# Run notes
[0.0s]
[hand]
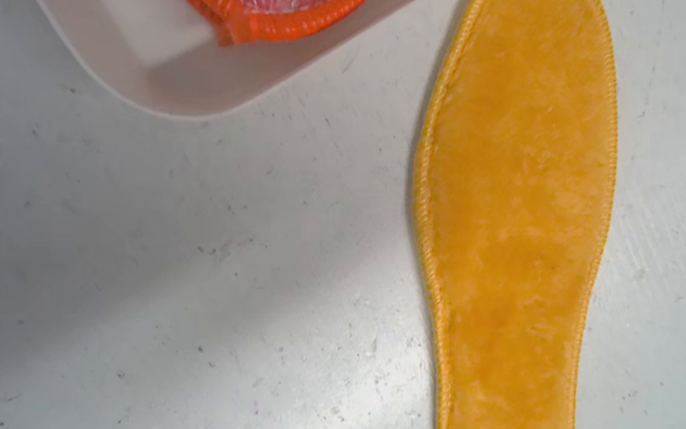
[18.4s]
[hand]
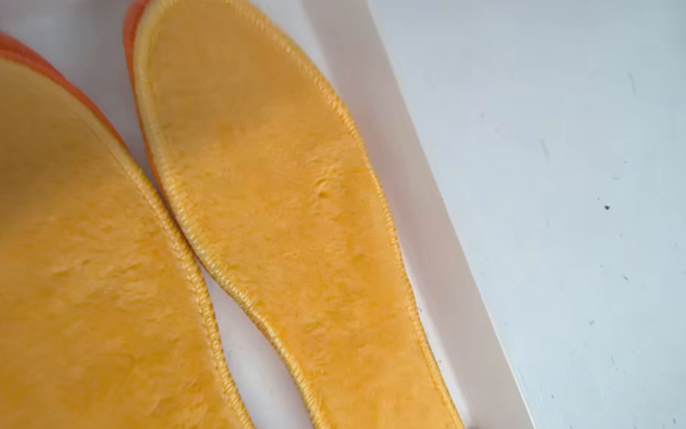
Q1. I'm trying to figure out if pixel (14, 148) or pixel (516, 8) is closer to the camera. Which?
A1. Of pixel (14, 148) and pixel (516, 8), the shallower in depth is pixel (14, 148).

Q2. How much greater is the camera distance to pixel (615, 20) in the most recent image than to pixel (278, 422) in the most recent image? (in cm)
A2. The additional distance from the camera to pixel (615, 20) in the most recent image, beyond pixel (278, 422) in the most recent image, is 11.4 centimeters.

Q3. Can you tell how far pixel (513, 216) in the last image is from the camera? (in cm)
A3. From the lens, pixel (513, 216) in the last image is about 29.5 centimeters away.

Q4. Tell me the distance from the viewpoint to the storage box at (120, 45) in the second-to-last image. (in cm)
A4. The camera is separated from the storage box at (120, 45) in the second-to-last image by 16.0 centimeters.

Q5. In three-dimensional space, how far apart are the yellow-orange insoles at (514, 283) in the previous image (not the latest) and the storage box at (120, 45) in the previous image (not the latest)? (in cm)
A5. The segment joining the yellow-orange insoles at (514, 283) in the previous image (not the latest) and the storage box at (120, 45) in the previous image (not the latest) has a length of 15.3 centimeters.

